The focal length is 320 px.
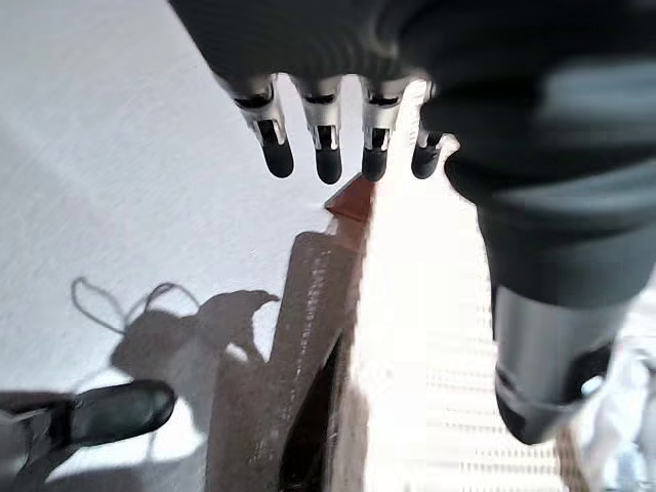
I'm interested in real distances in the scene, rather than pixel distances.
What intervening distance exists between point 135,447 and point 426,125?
1.857 ft

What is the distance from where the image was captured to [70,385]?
0.451 metres

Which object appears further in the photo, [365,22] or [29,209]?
[29,209]

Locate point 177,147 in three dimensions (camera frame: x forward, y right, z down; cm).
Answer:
(59.5, -29.0, -21.7)

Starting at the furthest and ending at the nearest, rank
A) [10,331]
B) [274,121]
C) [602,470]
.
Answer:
[10,331] → [602,470] → [274,121]

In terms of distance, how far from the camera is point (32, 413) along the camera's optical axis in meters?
0.360

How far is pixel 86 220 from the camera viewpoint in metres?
0.512

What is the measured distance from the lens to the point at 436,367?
0.905ft

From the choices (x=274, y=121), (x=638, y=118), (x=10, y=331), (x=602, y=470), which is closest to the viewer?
(x=638, y=118)

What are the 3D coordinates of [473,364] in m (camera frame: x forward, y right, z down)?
(0.283, 0.121, 0.088)

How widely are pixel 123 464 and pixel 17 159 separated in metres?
0.493

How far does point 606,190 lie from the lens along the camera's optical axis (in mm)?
56

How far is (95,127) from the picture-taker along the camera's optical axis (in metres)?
0.557

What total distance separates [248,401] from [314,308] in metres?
0.189

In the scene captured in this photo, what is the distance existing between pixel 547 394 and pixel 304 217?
57.1 cm

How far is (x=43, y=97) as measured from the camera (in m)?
0.541

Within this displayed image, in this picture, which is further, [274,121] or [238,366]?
[238,366]

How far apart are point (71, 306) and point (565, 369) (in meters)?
0.596

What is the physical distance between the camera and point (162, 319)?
509 millimetres

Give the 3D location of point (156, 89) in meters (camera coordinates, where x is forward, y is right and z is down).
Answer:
(0.618, -0.343, -0.336)

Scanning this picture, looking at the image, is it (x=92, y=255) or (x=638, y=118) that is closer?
(x=638, y=118)

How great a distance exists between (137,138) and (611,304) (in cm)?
69.0

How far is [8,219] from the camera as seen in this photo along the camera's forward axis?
47.7cm
